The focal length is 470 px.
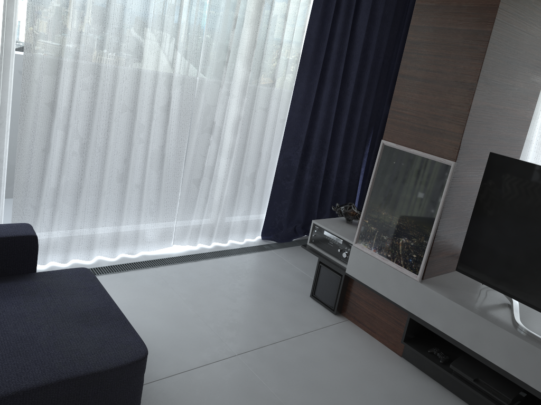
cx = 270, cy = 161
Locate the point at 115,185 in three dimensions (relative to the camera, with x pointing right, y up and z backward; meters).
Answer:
(-1.05, -0.17, -3.16)

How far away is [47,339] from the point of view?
1.85 m

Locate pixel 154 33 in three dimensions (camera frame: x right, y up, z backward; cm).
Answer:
(-76, 83, -305)

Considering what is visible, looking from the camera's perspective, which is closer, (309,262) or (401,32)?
(309,262)

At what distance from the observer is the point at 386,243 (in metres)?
2.80

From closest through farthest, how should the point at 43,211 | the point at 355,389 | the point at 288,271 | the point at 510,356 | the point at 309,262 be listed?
the point at 510,356 → the point at 355,389 → the point at 43,211 → the point at 288,271 → the point at 309,262

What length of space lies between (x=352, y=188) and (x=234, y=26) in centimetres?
218

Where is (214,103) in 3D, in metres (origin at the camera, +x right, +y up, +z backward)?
(-0.41, 0.42, -3.41)

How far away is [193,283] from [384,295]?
4.12ft

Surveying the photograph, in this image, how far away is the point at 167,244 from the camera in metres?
3.55

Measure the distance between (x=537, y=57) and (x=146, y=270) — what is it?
2825 millimetres

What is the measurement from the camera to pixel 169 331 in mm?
2578

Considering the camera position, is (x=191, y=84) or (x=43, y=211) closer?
(x=43, y=211)

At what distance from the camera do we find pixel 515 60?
2.61m

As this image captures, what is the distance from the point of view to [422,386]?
252 cm

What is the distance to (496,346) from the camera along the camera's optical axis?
2277 millimetres

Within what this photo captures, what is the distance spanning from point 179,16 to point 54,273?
174cm

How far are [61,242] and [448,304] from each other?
239 cm

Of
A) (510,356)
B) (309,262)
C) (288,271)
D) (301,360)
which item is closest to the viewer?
(510,356)

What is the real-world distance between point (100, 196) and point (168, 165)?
1.75 feet

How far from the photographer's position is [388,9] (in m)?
4.32

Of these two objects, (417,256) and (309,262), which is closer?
(417,256)

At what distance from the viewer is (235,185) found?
378 centimetres
